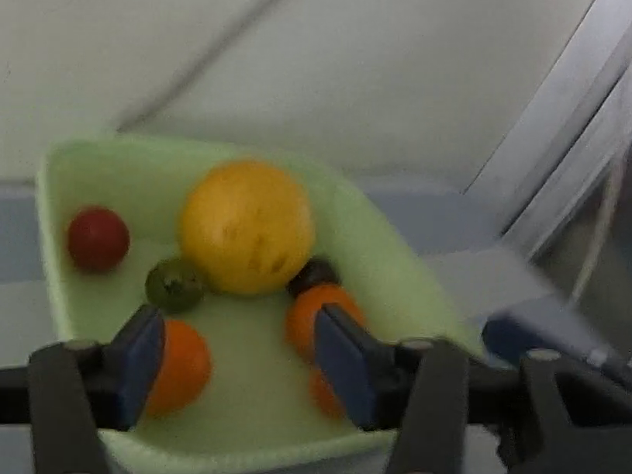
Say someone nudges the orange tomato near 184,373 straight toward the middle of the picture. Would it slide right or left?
right

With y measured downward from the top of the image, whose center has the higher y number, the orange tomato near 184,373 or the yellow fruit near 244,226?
the orange tomato

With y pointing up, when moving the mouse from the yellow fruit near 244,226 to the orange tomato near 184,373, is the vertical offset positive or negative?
negative

